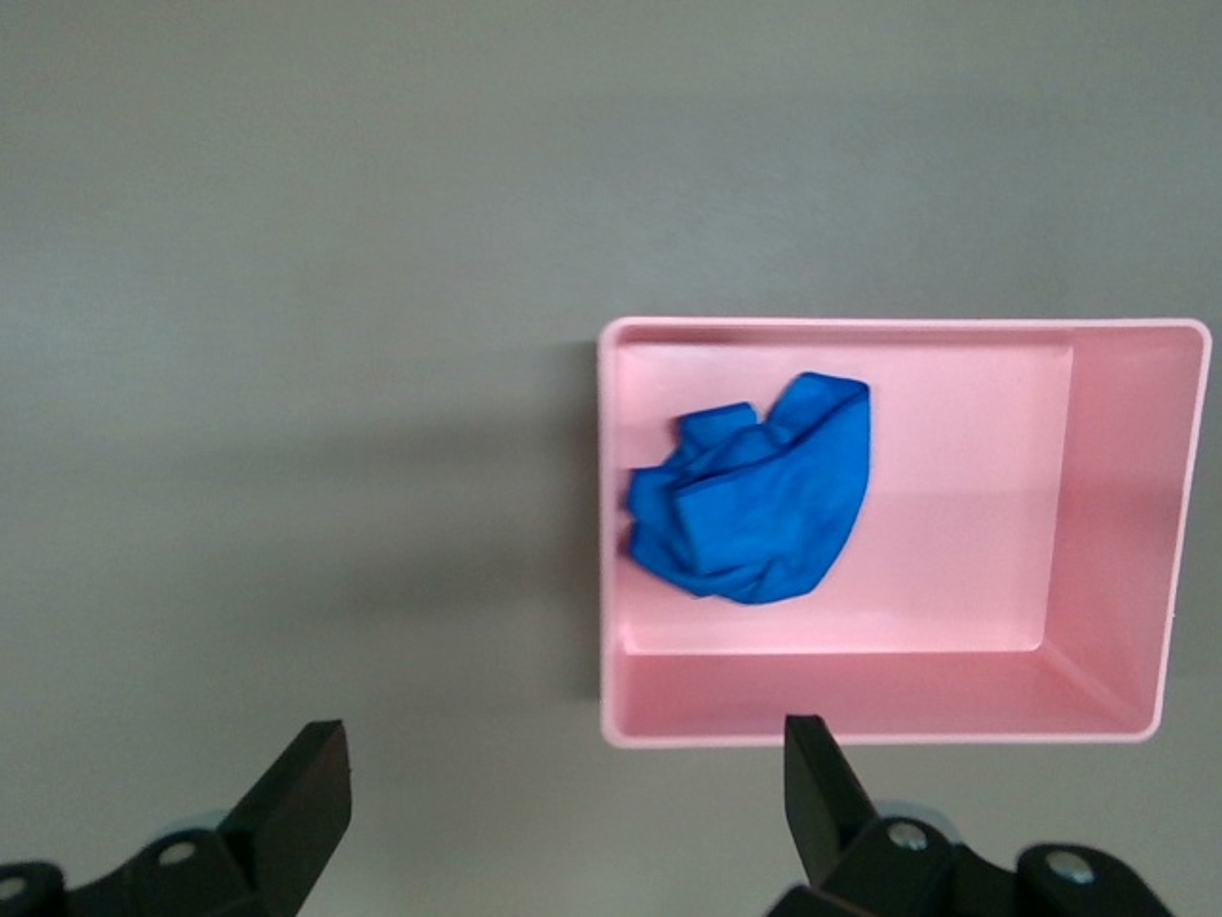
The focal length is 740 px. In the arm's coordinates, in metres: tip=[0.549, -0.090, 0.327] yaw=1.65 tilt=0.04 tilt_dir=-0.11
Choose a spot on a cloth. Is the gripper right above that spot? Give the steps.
Cloth: pixel (755, 505)
Spot straight below the gripper: (598, 470)
Error right in the picture ≈ 0.098 m
Error up in the picture ≈ -0.017 m
Picture right, in the arm's axes = (cos(yaw), sin(yaw)) = (cos(1.65), sin(1.65)) = (-0.079, 0.997)
Picture up, in the arm's axes = (-sin(yaw), cos(yaw)) = (-0.997, -0.079)
Move = error right · picture right + error up · picture up = 0.098 · (-0.079, 0.997) + (-0.017) · (-0.997, -0.079) = (0.009, 0.099) m
Target = tip + move = (0.549, -0.090) + (0.009, 0.099) = (0.558, 0.009) m
Distance to move = √(0.009² + 0.099²) = 0.099 m
Lined up (within 0.02 m)? 0.099 ≥ 0.02, so no
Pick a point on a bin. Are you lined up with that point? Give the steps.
Bin: pixel (879, 723)
Spot straight below the gripper: (598, 470)
Error right in the picture ≈ 0.167 m
Error up in the picture ≈ -0.144 m
Picture right, in the arm's axes = (cos(yaw), sin(yaw)) = (cos(1.65), sin(1.65)) = (-0.079, 0.997)
Picture up, in the arm's axes = (-sin(yaw), cos(yaw)) = (-0.997, -0.079)
Move = error right · picture right + error up · picture up = 0.167 · (-0.079, 0.997) + (-0.144) · (-0.997, -0.079) = (0.130, 0.178) m
Target = tip + move = (0.549, -0.090) + (0.130, 0.178) = (0.679, 0.088) m
Distance to move = √(0.130² + 0.178²) = 0.220 m
Lined up (within 0.02 m)? 0.220 ≥ 0.02, so no
